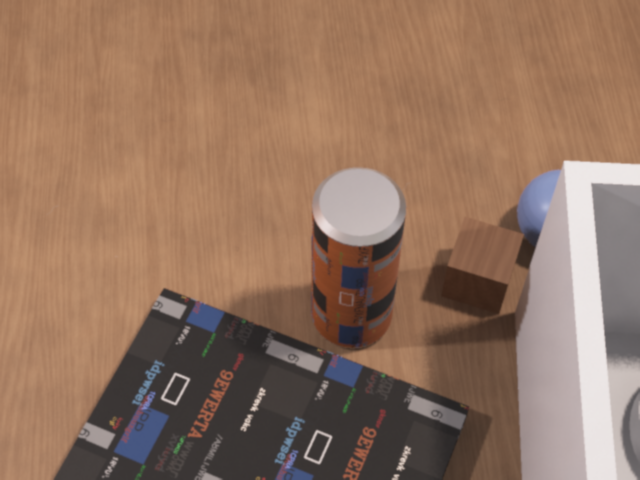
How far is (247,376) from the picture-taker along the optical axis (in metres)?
0.710

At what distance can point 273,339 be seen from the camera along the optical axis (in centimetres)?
72.4

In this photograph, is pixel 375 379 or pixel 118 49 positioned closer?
pixel 375 379

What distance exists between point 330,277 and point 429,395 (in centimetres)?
10.3

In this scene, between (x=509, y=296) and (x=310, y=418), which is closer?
(x=310, y=418)

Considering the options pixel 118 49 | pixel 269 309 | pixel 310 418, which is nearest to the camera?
pixel 310 418

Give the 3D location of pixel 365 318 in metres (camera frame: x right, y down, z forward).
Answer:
(0.028, 0.048, 0.702)

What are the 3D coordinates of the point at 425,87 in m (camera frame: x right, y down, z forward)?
(0.079, -0.114, 0.855)

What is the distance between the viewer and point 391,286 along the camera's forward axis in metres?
0.689

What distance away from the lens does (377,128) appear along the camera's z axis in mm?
834

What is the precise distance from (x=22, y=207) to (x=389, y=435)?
0.305 meters

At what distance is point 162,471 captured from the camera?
0.677 m

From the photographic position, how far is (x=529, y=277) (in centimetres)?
70.4

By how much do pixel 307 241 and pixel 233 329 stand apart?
91 mm

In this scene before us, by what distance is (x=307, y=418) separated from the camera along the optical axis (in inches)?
27.38

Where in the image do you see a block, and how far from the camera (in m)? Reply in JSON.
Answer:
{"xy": [481, 265], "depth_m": 0.727}

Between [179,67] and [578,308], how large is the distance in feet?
1.359

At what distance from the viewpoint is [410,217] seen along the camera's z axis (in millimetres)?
793
